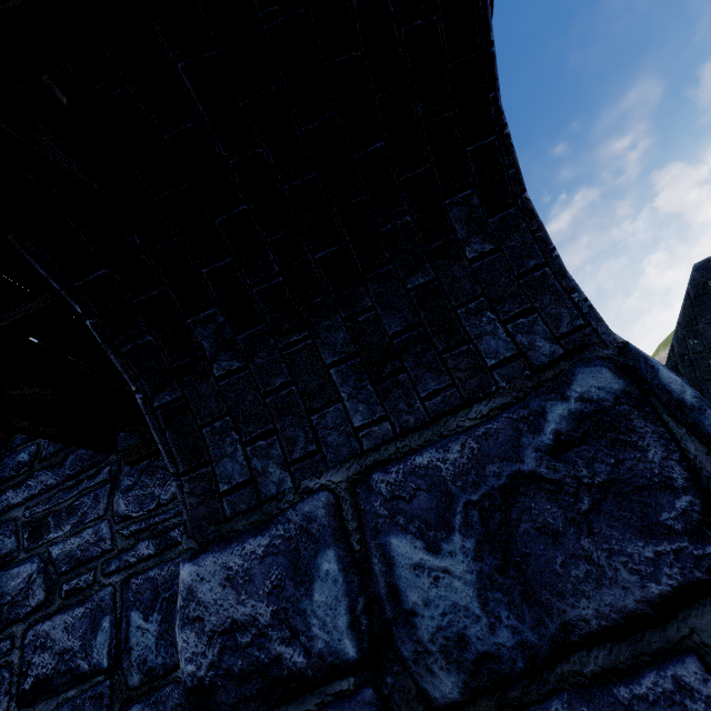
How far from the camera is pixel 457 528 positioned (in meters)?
1.39

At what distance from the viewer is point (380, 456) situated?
1568 mm

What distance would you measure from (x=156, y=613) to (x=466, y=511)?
3043mm

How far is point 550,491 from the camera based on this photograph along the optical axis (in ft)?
4.52

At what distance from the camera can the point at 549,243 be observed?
174cm

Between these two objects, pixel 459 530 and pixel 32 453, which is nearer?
pixel 459 530

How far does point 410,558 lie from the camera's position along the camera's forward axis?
138 centimetres

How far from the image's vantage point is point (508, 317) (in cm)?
170

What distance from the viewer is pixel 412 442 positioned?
1.56 m

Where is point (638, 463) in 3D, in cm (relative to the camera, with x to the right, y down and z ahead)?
(108, 41, 136)

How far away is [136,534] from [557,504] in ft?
11.8

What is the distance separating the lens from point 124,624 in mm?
2984

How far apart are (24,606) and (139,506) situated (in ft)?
4.10

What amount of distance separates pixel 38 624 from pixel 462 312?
442 centimetres

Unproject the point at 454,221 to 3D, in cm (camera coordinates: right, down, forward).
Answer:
(48, -65, 173)

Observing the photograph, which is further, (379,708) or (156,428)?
(156,428)

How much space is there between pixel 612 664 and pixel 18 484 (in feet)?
17.0

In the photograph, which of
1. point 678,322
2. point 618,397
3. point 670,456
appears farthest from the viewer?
point 678,322

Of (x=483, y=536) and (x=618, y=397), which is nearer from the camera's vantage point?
(x=483, y=536)

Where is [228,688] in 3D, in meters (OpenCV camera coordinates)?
(-0.47, 1.23, 1.31)

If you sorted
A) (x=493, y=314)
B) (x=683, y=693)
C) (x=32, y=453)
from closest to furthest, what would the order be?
(x=683, y=693), (x=493, y=314), (x=32, y=453)

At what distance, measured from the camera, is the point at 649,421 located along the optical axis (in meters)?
1.41

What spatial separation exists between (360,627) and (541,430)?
1.04 metres
